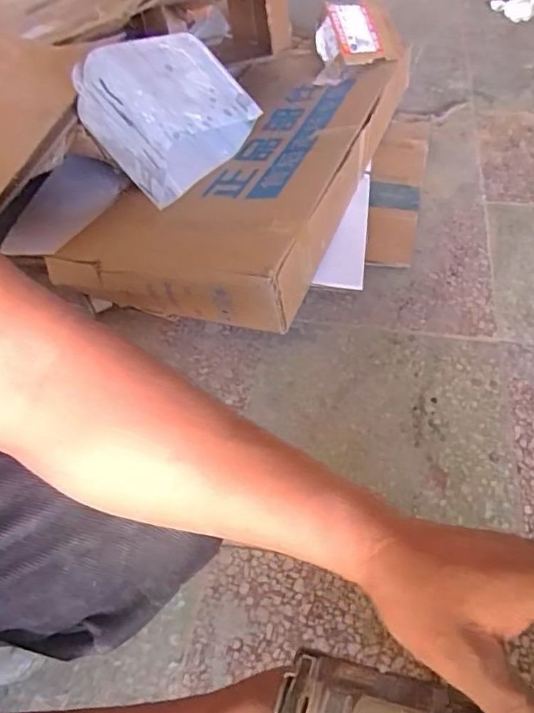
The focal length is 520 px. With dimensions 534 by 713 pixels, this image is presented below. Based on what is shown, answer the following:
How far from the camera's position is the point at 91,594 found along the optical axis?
0.356m

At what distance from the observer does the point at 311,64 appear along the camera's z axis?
4.264 ft

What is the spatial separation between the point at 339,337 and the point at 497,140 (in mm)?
776

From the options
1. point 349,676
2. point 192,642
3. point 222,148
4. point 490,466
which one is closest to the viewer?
point 349,676

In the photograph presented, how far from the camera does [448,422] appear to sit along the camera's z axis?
2.530 ft

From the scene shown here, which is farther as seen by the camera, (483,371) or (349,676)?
(483,371)

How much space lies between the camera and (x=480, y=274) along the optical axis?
3.186 ft

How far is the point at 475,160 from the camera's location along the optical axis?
1239 millimetres

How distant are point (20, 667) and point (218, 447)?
45.6 cm

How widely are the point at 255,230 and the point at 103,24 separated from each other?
2.089ft

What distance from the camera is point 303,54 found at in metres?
1.283

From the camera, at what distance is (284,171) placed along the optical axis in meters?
0.976

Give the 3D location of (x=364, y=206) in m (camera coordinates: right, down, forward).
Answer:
(0.201, -0.304, 1.059)

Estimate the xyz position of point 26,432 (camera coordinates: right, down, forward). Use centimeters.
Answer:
(-13.6, 4.4, 30.7)

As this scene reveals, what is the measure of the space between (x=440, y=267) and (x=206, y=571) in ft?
2.249

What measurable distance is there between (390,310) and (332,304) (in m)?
0.104

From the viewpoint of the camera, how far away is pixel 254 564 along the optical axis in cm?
66.2

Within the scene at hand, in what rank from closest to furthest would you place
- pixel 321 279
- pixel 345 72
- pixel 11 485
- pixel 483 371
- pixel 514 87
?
pixel 11 485 < pixel 483 371 < pixel 321 279 < pixel 345 72 < pixel 514 87

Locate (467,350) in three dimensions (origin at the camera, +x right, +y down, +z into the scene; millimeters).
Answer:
(338, -9, 856)

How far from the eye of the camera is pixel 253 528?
314 mm

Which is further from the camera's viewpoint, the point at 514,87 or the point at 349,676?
the point at 514,87

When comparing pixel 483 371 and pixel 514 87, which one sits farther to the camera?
pixel 514 87

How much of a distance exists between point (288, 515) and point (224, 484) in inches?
1.66
